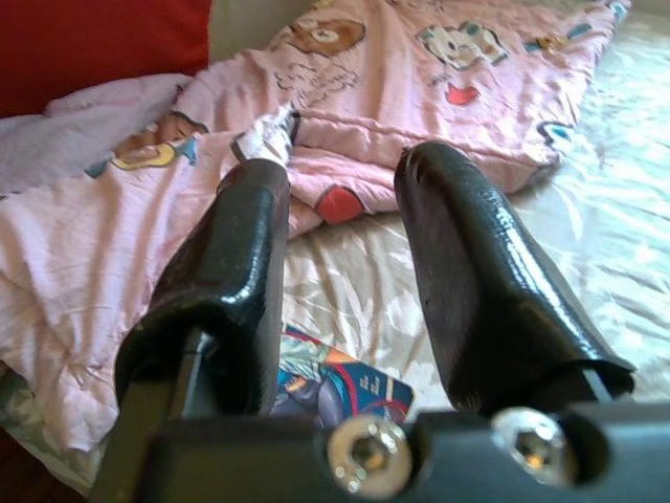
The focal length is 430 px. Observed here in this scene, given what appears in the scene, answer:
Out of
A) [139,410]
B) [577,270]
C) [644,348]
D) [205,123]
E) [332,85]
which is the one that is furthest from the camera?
[332,85]

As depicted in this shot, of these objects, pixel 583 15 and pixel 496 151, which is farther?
pixel 583 15

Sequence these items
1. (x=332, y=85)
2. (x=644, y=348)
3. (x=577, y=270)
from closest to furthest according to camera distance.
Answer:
(x=644, y=348), (x=577, y=270), (x=332, y=85)

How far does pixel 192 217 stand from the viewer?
0.46 meters

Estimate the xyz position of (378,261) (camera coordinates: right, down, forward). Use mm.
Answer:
(54, 16, 505)

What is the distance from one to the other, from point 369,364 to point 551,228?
0.32 meters

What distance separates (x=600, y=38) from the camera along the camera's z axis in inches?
34.03

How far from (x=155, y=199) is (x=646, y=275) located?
1.931 feet

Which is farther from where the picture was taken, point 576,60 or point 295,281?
point 576,60

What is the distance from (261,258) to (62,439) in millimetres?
378

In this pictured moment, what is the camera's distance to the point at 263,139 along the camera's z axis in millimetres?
521

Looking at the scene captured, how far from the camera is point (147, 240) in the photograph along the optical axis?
43.2cm

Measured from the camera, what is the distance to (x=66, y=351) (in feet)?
1.24

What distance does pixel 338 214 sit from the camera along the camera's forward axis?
51.3 cm

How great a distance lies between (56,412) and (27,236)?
0.17 metres

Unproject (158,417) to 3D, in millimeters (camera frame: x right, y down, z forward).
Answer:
(-28, 27, 68)

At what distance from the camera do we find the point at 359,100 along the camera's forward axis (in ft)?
2.31

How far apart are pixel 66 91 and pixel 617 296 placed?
0.79 metres

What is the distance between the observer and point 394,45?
2.752 feet

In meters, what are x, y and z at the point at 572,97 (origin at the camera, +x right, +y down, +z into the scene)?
(0.415, -0.261, 0.727)

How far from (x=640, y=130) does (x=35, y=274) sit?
35.98 inches

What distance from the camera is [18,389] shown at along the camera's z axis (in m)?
0.40

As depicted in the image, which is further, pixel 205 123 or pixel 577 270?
pixel 205 123
